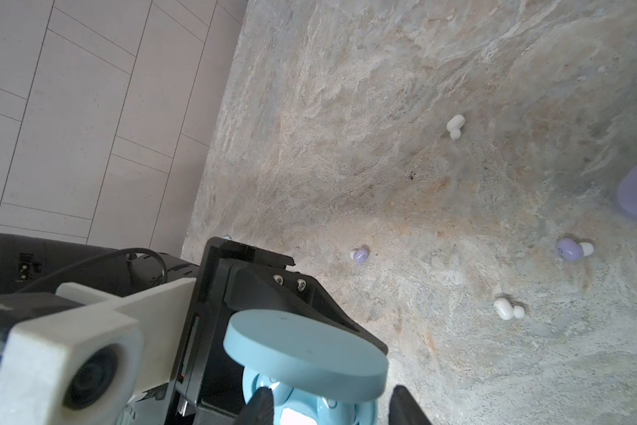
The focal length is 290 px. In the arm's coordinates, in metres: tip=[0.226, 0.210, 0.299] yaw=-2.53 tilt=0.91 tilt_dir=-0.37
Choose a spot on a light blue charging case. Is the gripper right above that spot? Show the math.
Light blue charging case: pixel (287, 348)
Where the gripper would land: (355, 390)
Offset right in the picture: about -0.004 m
Offset up in the picture: about 0.016 m
Picture right, in the arm's axes = (cos(yaw), sin(yaw)) = (cos(-2.53), sin(-2.53)) = (-0.819, -0.574)
Picture up, in the arm's axes = (-sin(yaw), cos(yaw)) = (0.574, -0.819)
Move = offset right * picture right + offset up * picture up = -0.004 * (-0.819, -0.574) + 0.016 * (0.574, -0.819) = (0.012, -0.011) m
Goal = tip + move = (0.226, 0.210) + (0.012, -0.011) = (0.238, 0.199) m
Distance to move = sqrt(0.012^2 + (-0.011)^2) = 0.016 m
Lined up (within 0.02 m)? 0.016 < 0.02, so yes
